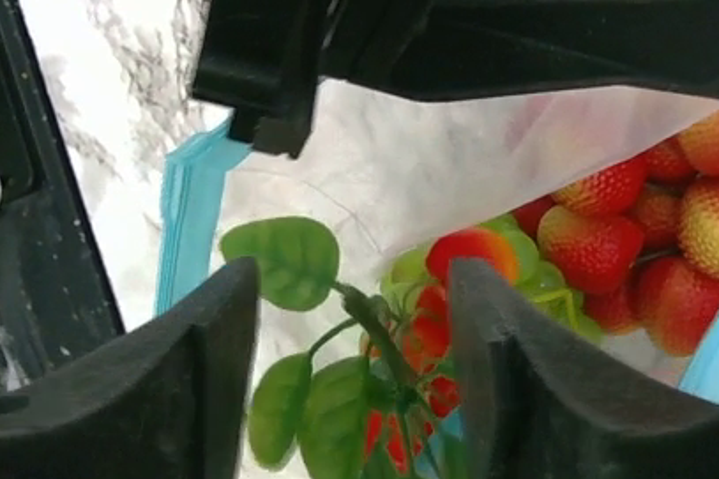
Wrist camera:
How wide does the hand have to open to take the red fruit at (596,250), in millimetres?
34 mm
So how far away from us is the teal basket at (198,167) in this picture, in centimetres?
15.5 cm
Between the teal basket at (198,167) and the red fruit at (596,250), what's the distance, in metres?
0.153 m
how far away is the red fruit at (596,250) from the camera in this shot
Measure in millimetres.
250 mm
